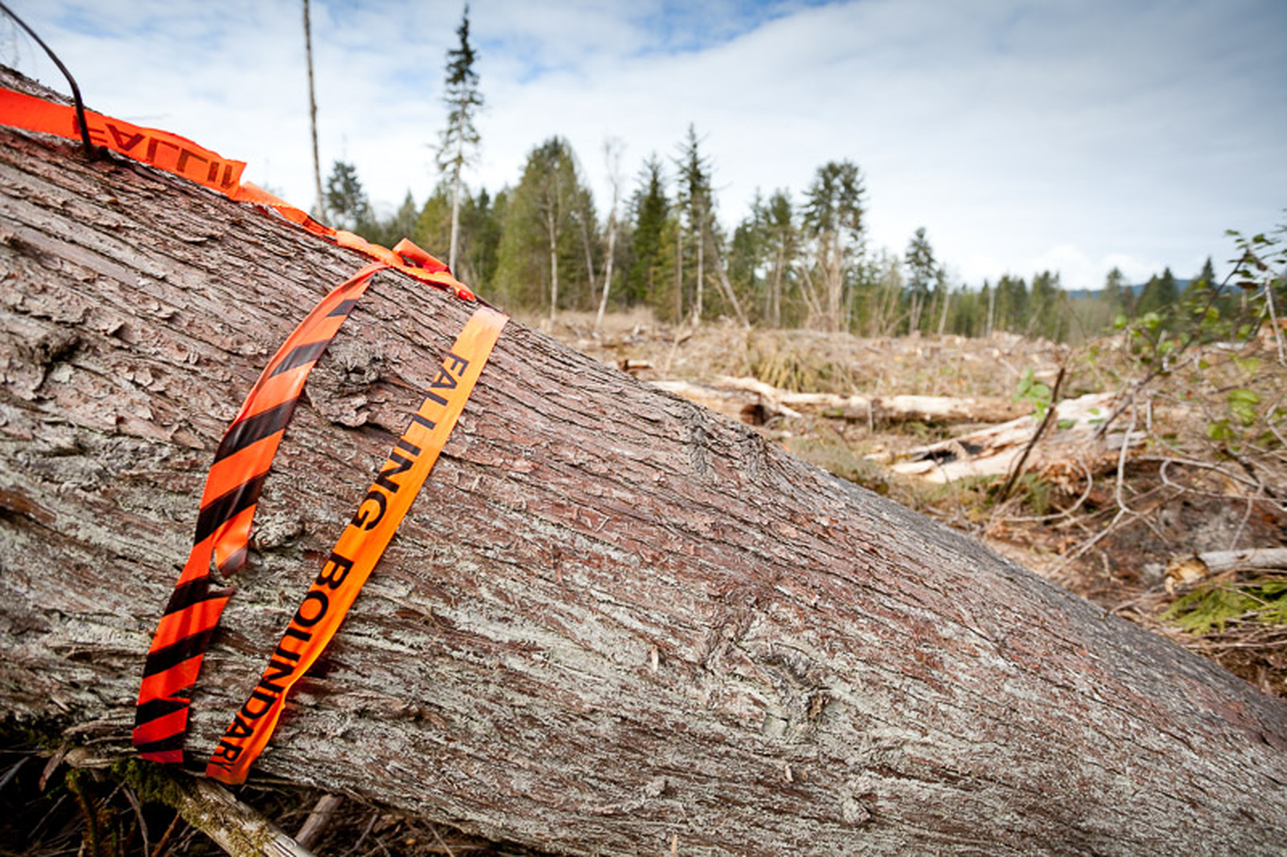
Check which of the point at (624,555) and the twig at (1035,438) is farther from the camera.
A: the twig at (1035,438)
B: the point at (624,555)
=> A: the twig at (1035,438)
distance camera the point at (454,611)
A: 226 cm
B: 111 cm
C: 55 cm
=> B: 111 cm
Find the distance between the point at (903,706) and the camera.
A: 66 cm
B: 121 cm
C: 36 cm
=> B: 121 cm
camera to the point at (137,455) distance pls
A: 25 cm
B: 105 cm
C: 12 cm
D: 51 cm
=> B: 105 cm
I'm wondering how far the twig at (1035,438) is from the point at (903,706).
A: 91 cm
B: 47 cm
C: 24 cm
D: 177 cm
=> D: 177 cm
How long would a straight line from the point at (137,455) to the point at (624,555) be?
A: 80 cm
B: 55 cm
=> A: 80 cm
